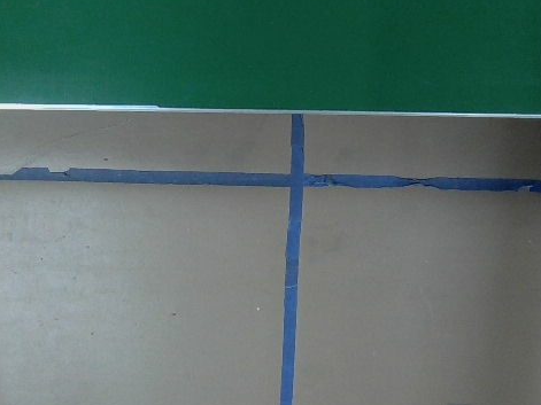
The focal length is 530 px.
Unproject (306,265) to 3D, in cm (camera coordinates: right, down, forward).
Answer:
(2.8, 5.0, 42.4)

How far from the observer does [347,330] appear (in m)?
0.433

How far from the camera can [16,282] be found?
0.409m

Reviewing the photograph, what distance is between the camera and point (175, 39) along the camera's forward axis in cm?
33.3

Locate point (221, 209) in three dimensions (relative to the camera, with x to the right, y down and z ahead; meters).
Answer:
(-0.038, 0.005, 0.415)

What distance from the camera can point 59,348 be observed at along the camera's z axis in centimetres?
41.7

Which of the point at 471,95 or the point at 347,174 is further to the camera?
the point at 347,174

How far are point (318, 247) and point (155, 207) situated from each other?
5.18 inches

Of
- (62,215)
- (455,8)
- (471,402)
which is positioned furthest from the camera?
(471,402)

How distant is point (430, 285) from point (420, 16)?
206mm

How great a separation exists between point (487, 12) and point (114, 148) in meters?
0.271

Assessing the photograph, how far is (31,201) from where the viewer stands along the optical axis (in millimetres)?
403

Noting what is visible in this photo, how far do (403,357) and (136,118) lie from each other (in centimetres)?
28.6

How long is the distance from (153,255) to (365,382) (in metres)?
0.203

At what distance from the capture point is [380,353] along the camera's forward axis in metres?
0.437

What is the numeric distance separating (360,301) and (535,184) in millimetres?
164

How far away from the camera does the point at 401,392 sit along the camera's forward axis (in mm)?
442

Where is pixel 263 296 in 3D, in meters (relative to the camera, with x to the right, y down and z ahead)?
(-0.006, 0.075, 0.425)

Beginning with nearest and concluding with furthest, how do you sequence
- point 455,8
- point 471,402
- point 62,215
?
point 455,8 → point 62,215 → point 471,402

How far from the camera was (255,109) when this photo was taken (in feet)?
1.105

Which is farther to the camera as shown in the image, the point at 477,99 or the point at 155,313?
the point at 155,313

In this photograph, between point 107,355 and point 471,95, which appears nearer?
point 471,95

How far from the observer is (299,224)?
16.55 inches
